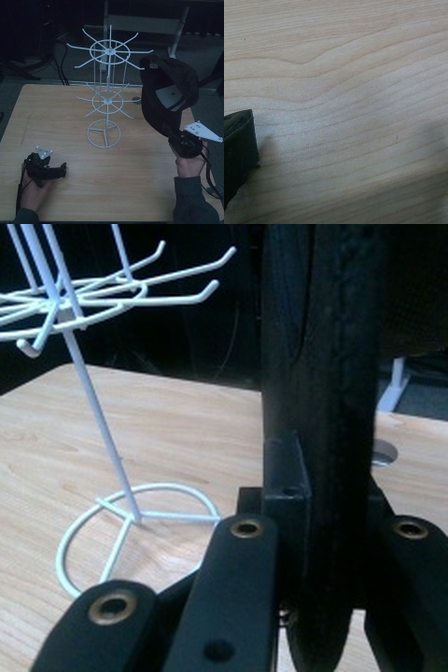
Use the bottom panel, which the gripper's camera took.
- point (x=10, y=648) camera distance: 29.2 cm
- depth at point (x=245, y=333): 165.4 cm
- more remote of point (x=142, y=389) and point (x=77, y=474): point (x=142, y=389)
